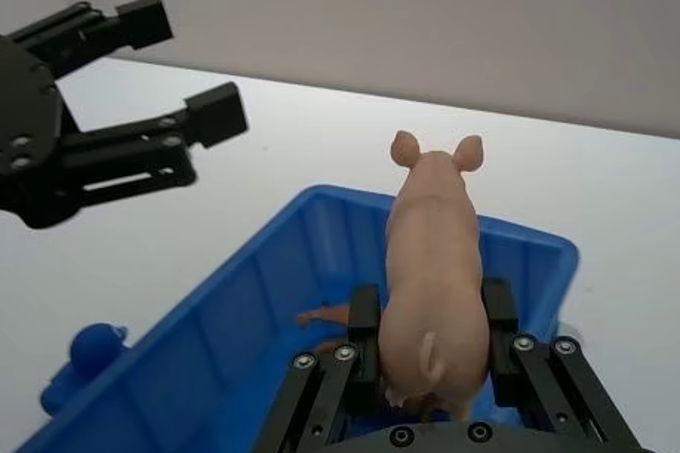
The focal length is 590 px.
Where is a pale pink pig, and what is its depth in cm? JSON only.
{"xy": [431, 270], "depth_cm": 15.2}
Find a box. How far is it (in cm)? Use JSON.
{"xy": [342, 242], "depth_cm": 39.3}
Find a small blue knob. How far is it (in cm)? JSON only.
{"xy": [92, 348], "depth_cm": 33.0}
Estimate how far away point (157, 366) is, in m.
0.286
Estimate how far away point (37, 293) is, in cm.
43.4
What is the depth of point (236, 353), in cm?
33.3
